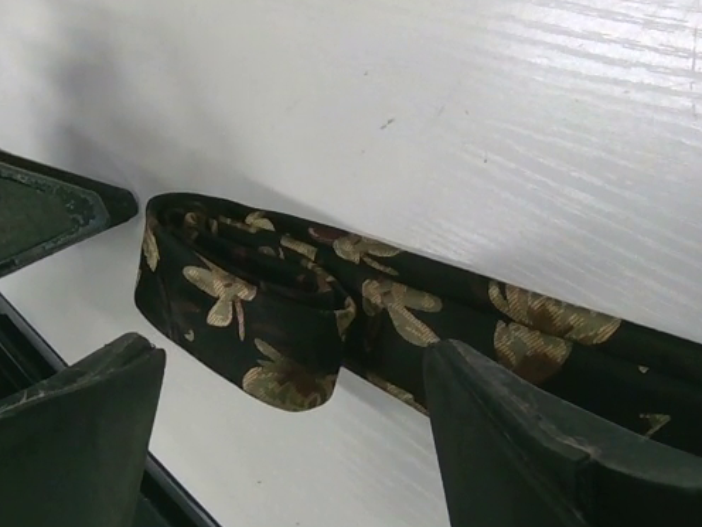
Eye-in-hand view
**Question:** How far from the spot at pixel (661, 21) is the spot at pixel (586, 386)? In cm, please.
**Answer:** 9.2 centimetres

**Question:** in the picture how much farther away the spot at pixel (45, 53) is than the spot at pixel (586, 386)
In cm, please.
**Answer:** 16.7 centimetres

**Question:** How far would I have to move to get from the spot at pixel (355, 400) to the spot at pixel (45, 53) in a straight line? In cm, please.
**Answer:** 26.2 centimetres

**Question:** Please identify which of the spot at pixel (239, 404) and the spot at pixel (355, 400) is nearest the camera.
**Answer:** The spot at pixel (355, 400)

